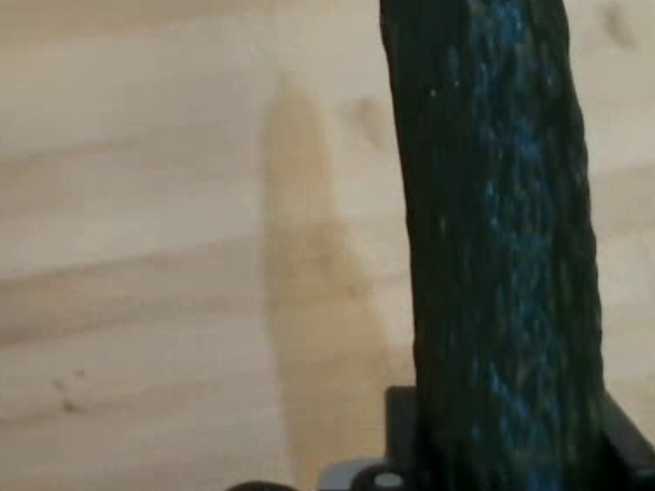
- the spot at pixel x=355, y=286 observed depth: 13 in
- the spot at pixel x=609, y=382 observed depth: 13 in
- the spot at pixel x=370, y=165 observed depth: 14 in
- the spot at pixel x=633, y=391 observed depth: 13 in
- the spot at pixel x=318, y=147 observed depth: 14 in
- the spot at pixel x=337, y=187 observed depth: 14 in
